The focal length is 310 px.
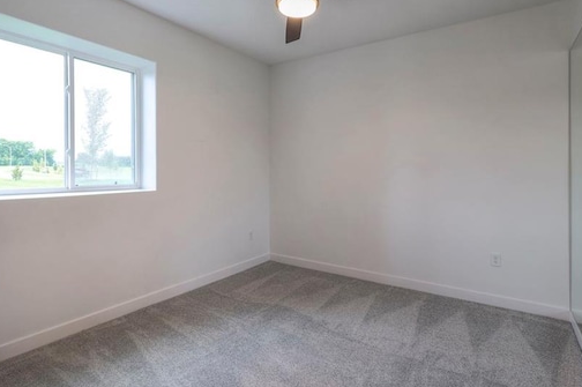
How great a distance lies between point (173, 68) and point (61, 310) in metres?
2.20

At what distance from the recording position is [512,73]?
2591 mm

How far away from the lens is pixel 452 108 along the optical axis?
9.46 feet

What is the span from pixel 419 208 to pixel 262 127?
2173 millimetres

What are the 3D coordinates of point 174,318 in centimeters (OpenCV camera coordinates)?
(-96, 103, 264)

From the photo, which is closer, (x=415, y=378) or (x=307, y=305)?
(x=415, y=378)

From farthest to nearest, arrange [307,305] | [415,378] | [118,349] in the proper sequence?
[307,305] → [118,349] → [415,378]

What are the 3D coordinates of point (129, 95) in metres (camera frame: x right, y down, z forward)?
(-1.50, -0.92, 2.93)

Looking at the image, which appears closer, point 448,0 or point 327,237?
point 448,0

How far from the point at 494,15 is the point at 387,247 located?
7.85 ft

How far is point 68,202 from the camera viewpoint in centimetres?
235

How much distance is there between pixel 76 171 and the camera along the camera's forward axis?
8.46 feet

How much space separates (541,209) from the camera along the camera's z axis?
2.54 m

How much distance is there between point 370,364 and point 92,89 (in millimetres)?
3014

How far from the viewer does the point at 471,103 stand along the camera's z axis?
2786 millimetres

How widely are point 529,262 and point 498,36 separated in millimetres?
2001

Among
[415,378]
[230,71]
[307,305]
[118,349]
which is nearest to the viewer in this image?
[415,378]

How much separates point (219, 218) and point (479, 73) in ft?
9.77

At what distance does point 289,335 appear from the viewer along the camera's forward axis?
236 centimetres

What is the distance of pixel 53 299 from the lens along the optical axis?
90.7 inches

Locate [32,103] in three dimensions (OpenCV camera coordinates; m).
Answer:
(-1.88, -0.66, 2.32)

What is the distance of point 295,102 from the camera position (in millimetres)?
3901

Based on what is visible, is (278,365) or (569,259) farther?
(569,259)
